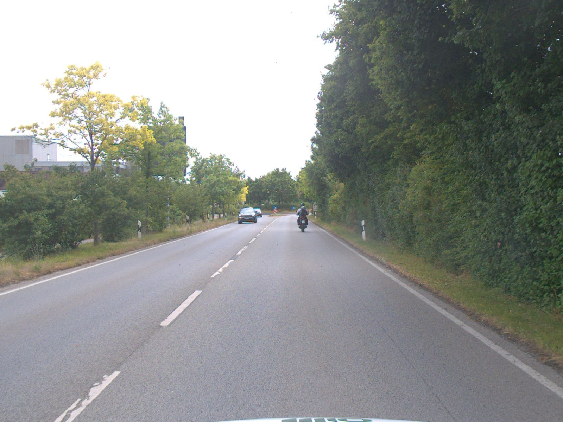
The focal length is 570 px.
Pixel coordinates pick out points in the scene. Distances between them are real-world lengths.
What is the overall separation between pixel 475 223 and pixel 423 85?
279cm

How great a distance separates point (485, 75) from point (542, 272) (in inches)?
122

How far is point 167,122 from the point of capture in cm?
3211

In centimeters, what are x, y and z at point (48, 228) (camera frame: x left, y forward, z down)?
(718, 1771, 51)

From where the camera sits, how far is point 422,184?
1452 centimetres

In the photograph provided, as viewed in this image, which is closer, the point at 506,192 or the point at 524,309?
the point at 524,309

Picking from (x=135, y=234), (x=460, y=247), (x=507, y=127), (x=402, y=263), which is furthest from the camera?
(x=135, y=234)

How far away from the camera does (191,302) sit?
898 centimetres

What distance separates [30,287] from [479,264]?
9.13m

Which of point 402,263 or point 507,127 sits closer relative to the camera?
point 507,127

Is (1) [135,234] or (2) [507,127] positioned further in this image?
(1) [135,234]

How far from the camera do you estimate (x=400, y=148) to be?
18401 millimetres

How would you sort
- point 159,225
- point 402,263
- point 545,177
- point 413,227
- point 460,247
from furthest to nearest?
point 159,225
point 413,227
point 402,263
point 460,247
point 545,177

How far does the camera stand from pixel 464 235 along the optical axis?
1106 cm

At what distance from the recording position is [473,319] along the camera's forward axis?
776 centimetres

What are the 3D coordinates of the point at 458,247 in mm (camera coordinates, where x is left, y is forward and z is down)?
(-3962, 12637, 771)

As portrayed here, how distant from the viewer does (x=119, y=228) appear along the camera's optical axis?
85.7 ft

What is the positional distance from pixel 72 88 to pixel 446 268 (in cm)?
1576

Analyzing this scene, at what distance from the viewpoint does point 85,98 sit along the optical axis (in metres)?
23.6

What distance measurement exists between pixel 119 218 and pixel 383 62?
17.8 m

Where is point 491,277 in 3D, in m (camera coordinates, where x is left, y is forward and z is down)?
(-4.04, 10.85, 1.22)

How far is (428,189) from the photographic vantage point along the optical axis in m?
14.5

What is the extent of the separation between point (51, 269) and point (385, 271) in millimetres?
8111
